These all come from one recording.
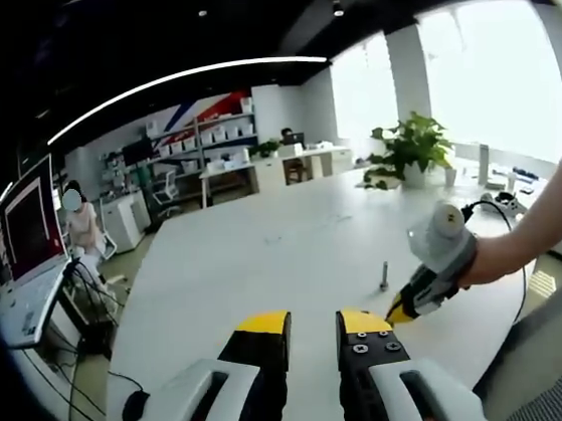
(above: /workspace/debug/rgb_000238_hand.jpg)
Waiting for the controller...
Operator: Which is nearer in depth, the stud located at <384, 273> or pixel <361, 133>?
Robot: The stud located at <384, 273>.
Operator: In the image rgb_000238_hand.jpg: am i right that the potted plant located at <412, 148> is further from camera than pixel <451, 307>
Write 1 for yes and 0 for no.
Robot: 1
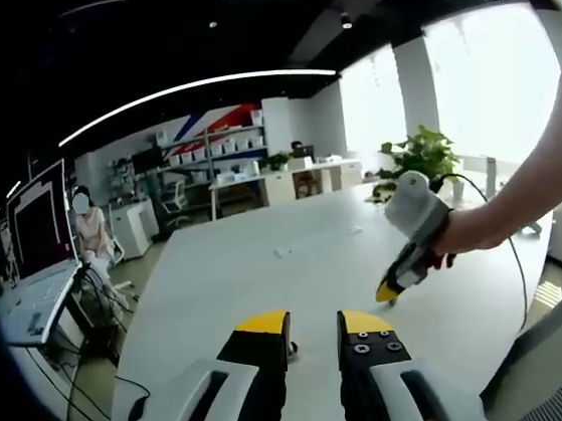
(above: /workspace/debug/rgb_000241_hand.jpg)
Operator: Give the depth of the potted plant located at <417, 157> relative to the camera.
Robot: Around 2.6 feet.
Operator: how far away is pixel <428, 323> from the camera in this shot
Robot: Around 0.8 feet.
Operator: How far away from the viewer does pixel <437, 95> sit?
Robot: Around 6.0 feet.
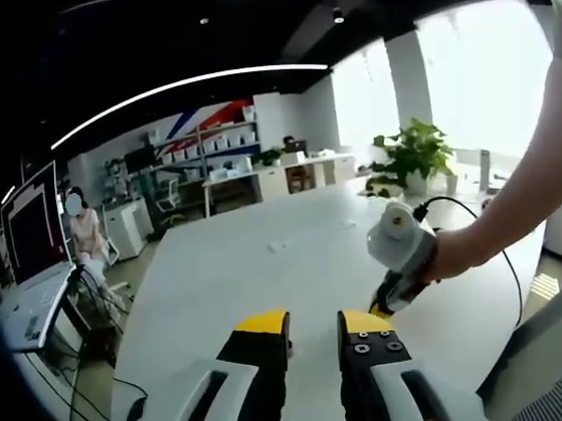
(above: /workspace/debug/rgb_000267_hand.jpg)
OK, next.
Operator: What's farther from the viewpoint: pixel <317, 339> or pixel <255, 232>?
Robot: Pixel <255, 232>.
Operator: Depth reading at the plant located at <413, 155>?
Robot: Around 2.6 feet.
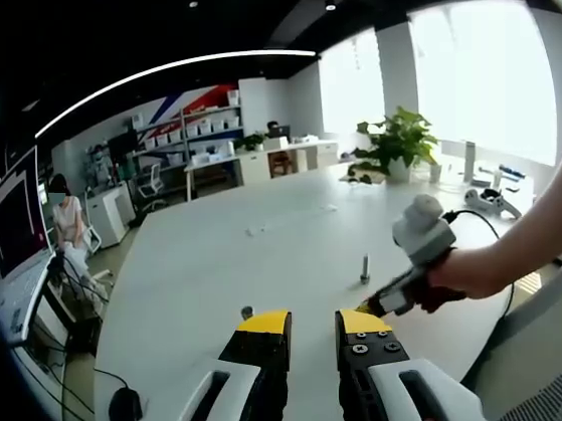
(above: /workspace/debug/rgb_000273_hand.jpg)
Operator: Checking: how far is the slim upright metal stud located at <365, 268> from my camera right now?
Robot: Around 1.1 feet.
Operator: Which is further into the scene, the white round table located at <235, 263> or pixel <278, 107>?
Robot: Pixel <278, 107>.
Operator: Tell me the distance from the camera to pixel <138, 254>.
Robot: Around 1.9 feet.
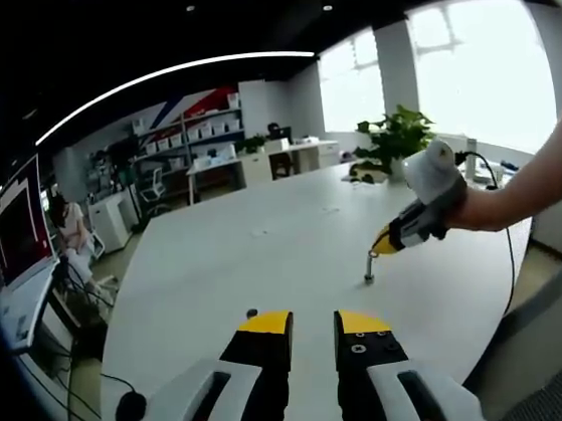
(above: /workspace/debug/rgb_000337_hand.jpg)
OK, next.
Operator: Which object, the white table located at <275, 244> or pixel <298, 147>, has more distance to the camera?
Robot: Pixel <298, 147>.
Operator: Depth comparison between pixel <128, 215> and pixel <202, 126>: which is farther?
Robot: Pixel <202, 126>.
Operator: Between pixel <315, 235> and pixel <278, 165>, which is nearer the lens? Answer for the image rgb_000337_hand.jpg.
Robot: Pixel <315, 235>.
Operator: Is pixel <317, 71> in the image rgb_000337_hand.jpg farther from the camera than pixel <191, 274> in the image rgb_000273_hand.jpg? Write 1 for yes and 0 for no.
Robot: 1
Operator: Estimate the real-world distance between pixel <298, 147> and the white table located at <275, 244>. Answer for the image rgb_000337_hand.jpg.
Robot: Around 10.0 feet.
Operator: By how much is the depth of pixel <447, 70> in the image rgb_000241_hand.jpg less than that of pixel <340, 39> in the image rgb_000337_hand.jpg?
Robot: 4.8 feet.
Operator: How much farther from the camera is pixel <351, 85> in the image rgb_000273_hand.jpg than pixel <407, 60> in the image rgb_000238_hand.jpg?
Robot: 4.4 feet.
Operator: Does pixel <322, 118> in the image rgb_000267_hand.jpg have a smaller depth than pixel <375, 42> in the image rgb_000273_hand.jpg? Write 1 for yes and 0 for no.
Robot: 0
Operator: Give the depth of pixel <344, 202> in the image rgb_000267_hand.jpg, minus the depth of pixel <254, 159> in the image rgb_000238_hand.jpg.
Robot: -8.6 feet.
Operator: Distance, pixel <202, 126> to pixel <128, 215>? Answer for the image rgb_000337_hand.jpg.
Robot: Around 9.9 feet.
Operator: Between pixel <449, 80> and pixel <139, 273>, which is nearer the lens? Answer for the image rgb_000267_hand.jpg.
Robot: Pixel <449, 80>.
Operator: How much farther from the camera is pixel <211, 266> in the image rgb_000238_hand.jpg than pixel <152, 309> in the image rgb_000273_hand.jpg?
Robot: 0.6 feet.
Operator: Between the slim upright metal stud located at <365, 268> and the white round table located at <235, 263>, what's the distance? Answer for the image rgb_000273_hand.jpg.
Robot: Around 1.0 feet.
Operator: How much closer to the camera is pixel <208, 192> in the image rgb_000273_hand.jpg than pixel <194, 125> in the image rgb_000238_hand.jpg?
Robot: 2.4 feet.
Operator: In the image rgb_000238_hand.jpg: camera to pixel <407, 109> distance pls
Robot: Around 7.6 feet.
